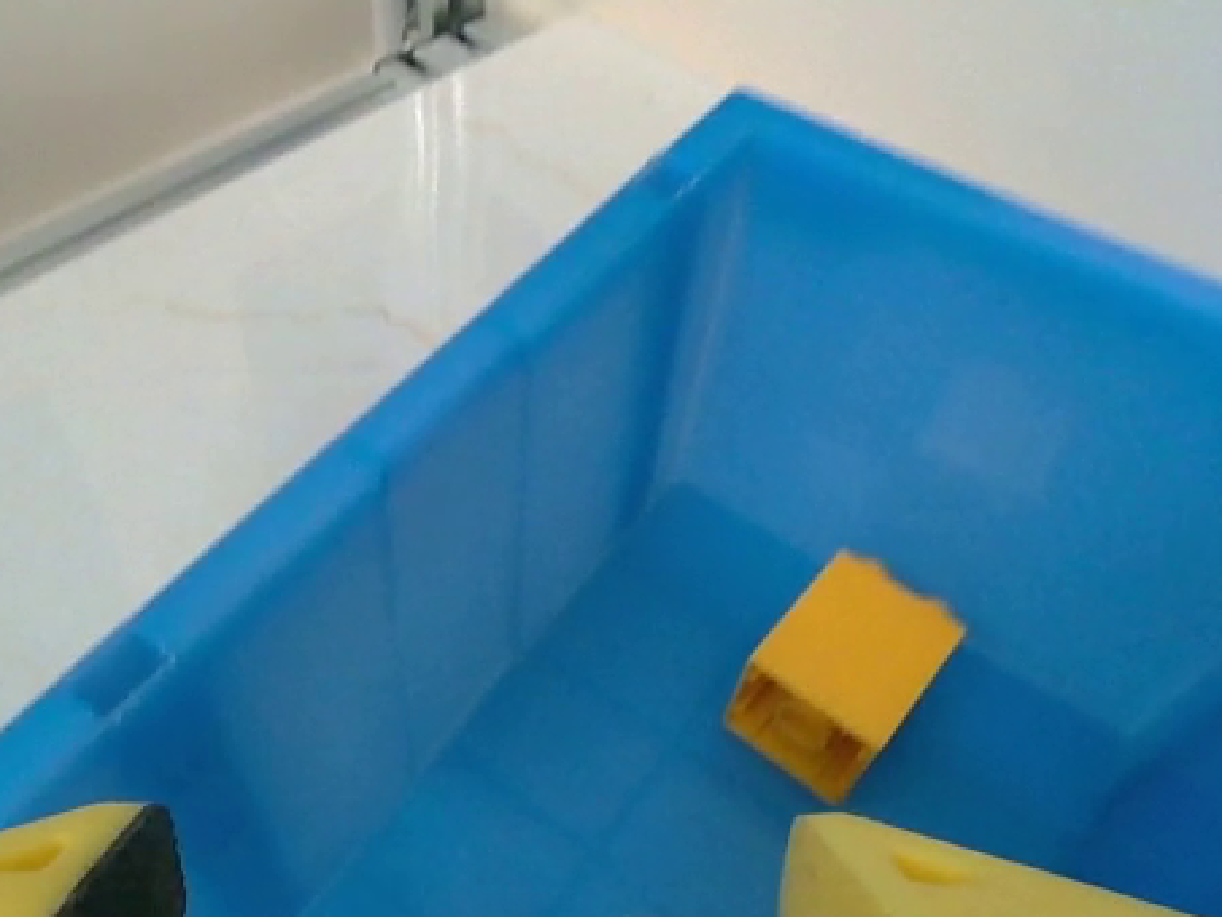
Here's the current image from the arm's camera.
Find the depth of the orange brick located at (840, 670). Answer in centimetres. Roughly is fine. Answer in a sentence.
The estimated depth of the orange brick located at (840, 670) from the camera is 22 centimetres.
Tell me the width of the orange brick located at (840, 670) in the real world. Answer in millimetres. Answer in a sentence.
To grasp the orange brick located at (840, 670), the gripper must open about 32 millimetres.
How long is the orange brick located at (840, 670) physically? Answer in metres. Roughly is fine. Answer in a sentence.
The longest measurement of the orange brick located at (840, 670) is around 0.05 metres.
